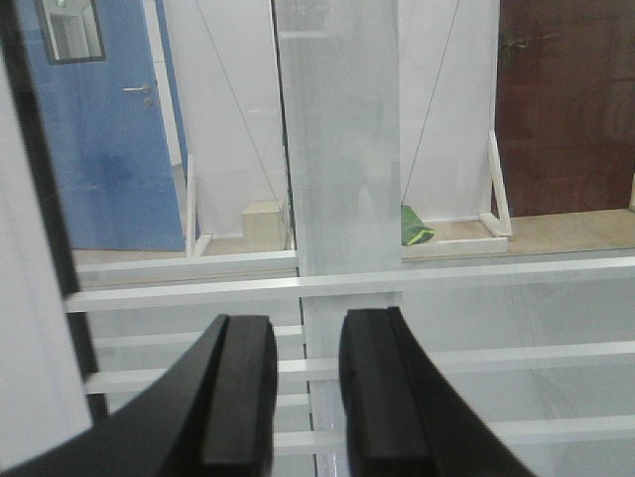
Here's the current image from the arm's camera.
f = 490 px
Question: Distance between the point at [473, 456] and the point at [135, 433] please
[millimetres] No need to be exact. Format: JSON
Answer: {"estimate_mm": 49}

Question: What is the distance between the camera and the point at [380, 445] in millimetres? No need to be exact. Format: JSON
Answer: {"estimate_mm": 75}

Question: What is the direct line distance between the point at [391, 361] and the point at [380, 445] in millimetres? No need to be exact. Format: JSON
Answer: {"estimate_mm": 21}

Question: In terms of distance from the camera, does the point at [391, 361] exceed the point at [473, 456]? Format: JSON
Answer: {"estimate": true}

Question: What depth would a depth sensor at the camera report for the point at [207, 403] in millimetres? No need to be exact. Format: JSON
Answer: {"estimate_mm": 87}

Question: Is the gap between the camera and the point at [78, 442] smaller than 31 millimetres? Format: JSON
Answer: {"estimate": false}

Question: i need the depth for the point at [135, 433]
[millimetres] No need to be exact. Format: JSON
Answer: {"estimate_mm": 73}

